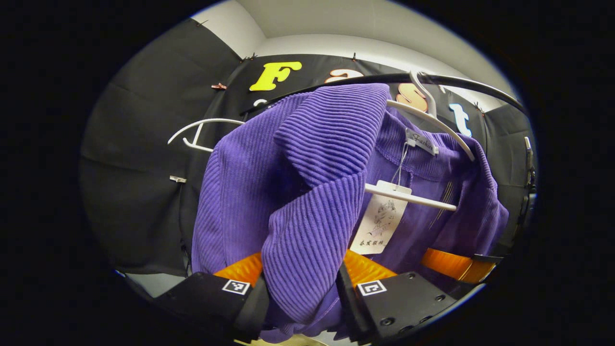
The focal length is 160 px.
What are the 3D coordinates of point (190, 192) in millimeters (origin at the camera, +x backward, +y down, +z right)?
(-756, 119, -728)

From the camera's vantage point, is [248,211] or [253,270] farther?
[248,211]

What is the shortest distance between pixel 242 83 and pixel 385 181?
43.00 inches

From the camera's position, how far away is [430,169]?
0.130 meters

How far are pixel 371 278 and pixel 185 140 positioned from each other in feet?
1.242

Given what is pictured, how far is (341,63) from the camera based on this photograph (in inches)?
27.55

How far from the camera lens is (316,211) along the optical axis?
8.4cm

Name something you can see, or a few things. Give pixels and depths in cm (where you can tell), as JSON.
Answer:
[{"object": "paper tag", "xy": [379, 223], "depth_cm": 13.0}, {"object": "purple garment", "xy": [312, 192], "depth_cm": 8.6}, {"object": "dark rail", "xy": [375, 79], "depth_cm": 16.0}, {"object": "white hanger", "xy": [413, 198]}]

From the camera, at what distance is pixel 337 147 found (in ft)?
0.277

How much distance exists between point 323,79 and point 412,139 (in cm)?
79.9

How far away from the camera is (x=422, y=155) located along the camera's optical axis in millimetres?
129

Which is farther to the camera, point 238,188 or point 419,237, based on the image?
point 419,237

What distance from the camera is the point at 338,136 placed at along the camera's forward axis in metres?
0.086

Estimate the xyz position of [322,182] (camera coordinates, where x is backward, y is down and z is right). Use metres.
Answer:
(-0.084, 0.004, 0.008)

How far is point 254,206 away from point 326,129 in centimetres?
8.6

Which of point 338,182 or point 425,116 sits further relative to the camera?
point 425,116

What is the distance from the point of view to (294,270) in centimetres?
7.5

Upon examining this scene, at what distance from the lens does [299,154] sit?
0.090m
